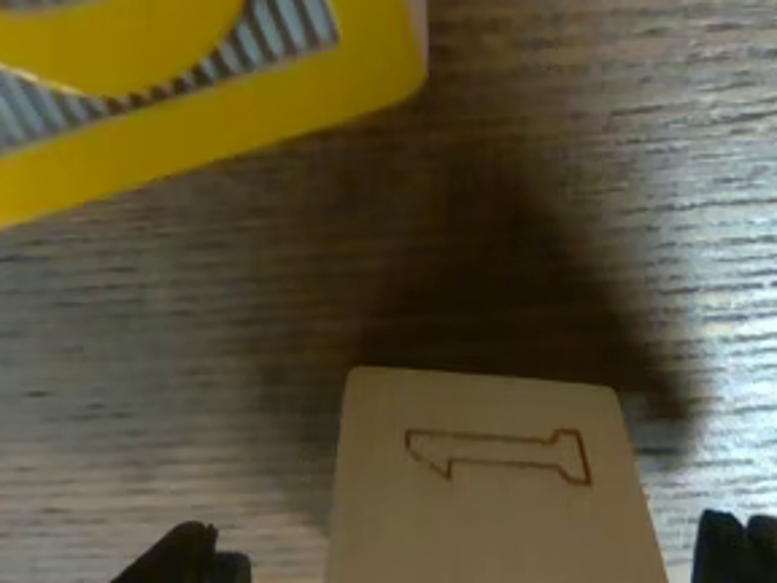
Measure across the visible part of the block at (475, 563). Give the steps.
Real size ≈ 2.9 cm
Edge pixels: (330, 553), (664, 577)
Size in pixels = √((664 − 330)² + (577 − 553)²) = 335 px
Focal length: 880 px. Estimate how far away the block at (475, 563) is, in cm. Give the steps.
Depth = focal length × real size ÷ size in pixels = 880 × 2.9 ÷ 335 = 7.6 cm
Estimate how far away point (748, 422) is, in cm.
10.2
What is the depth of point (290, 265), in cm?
9.1
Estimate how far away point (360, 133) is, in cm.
8.3
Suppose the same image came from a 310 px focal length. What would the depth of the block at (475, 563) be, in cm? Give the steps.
Depth = focal length × real size ÷ size in pixels = 310 × 2.9 ÷ 335 = 2.7 cm
